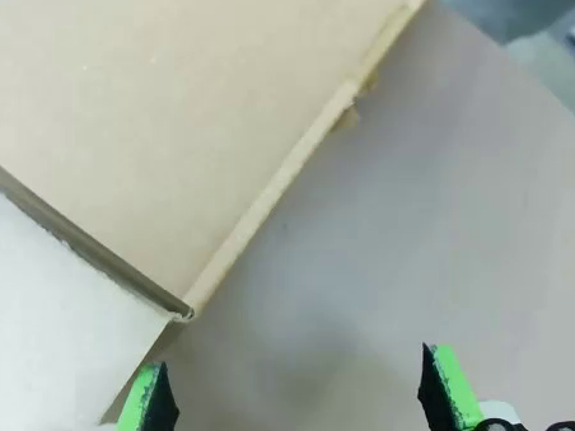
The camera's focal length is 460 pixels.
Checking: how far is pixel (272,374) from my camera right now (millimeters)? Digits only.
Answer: 241
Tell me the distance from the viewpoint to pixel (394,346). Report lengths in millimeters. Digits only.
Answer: 253
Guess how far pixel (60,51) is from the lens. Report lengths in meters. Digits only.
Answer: 0.156
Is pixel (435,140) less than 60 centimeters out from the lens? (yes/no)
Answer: Yes
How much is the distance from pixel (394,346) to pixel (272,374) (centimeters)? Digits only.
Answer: 7.2
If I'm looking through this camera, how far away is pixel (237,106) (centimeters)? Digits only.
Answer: 15.4
